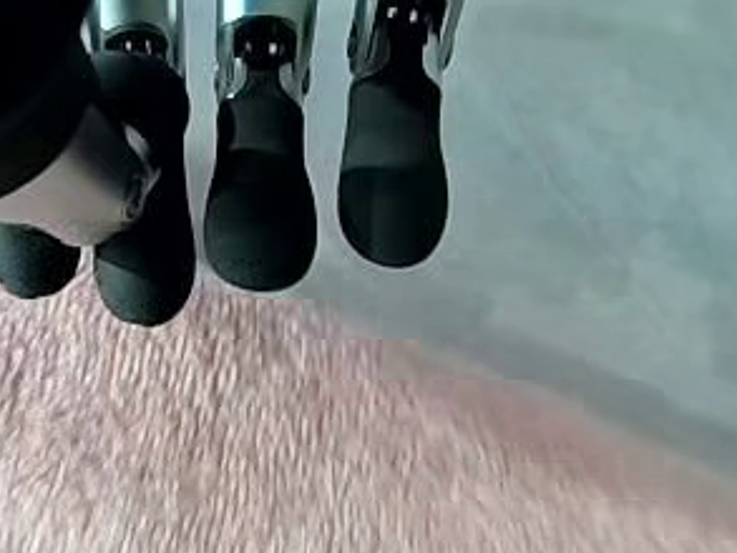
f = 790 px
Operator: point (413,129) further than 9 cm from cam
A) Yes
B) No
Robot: A
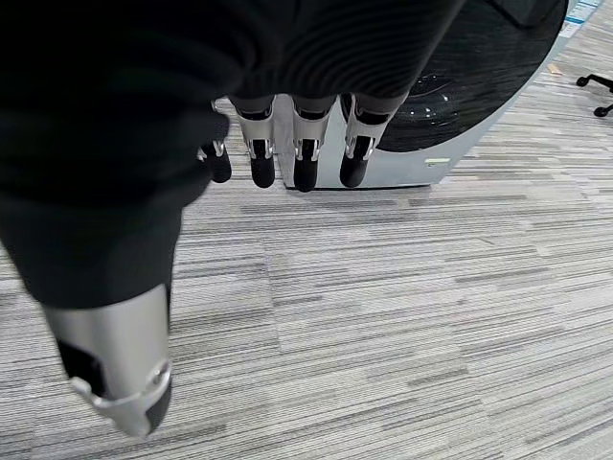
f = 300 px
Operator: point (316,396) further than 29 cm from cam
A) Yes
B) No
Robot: A
